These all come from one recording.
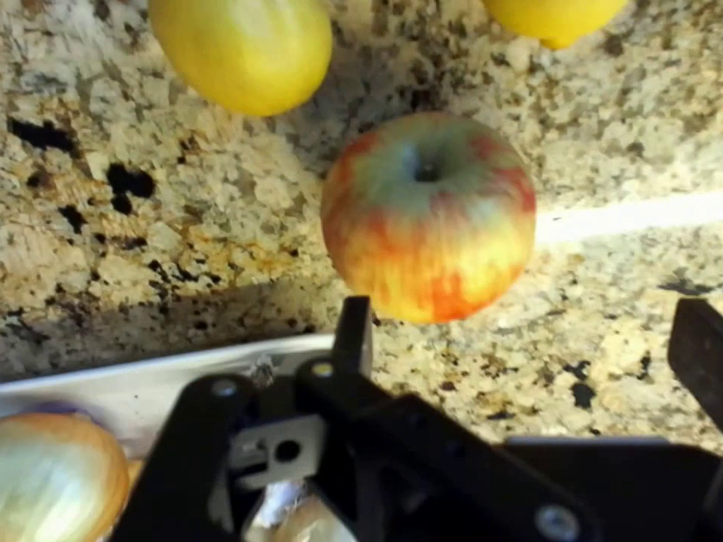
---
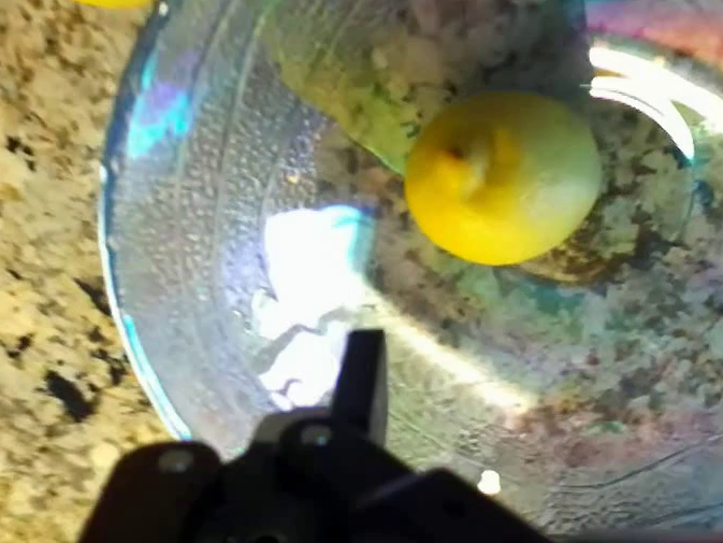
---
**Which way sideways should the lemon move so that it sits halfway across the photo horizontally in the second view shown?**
Left

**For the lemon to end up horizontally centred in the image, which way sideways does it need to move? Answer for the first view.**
Right

